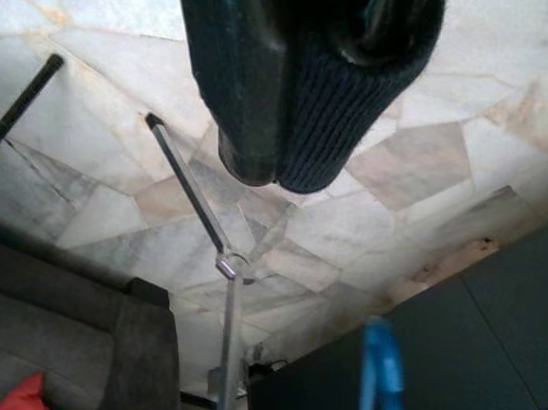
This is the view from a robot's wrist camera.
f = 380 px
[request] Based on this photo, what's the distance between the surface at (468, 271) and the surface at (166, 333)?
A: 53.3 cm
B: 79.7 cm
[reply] B
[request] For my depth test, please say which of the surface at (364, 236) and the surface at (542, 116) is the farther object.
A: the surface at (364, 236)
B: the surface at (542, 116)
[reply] A
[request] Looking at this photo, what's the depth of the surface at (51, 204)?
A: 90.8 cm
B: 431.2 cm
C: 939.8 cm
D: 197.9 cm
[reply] A
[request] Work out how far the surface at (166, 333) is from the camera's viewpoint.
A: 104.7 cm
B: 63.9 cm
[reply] A
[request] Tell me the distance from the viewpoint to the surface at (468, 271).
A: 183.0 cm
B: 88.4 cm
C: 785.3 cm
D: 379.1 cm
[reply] B
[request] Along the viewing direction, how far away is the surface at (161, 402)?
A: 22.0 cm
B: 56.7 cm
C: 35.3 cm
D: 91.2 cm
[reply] D
